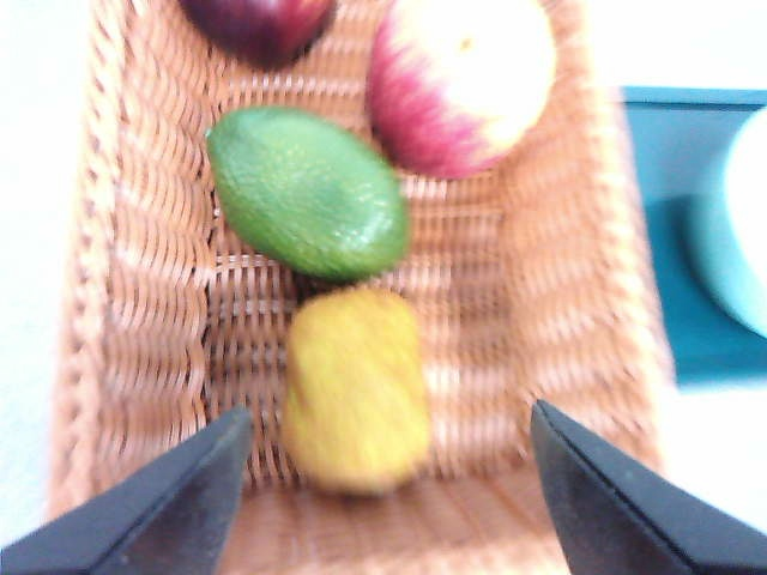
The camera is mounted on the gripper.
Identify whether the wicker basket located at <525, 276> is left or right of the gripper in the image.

Right

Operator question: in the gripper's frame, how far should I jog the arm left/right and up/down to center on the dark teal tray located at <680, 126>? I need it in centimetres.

Right 15.5cm, up 4.9cm

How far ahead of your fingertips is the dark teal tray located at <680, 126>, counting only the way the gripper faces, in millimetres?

About 203mm

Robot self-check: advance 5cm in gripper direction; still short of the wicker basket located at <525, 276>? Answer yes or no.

Yes

